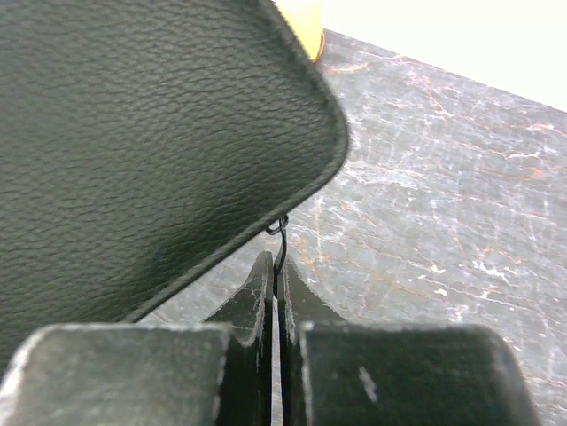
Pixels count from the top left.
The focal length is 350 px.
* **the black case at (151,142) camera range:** 9 cm
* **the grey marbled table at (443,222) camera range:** 39 cm
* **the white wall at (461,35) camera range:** 53 cm
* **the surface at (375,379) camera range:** 3 cm
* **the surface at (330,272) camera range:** 36 cm
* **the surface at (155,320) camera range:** 34 cm
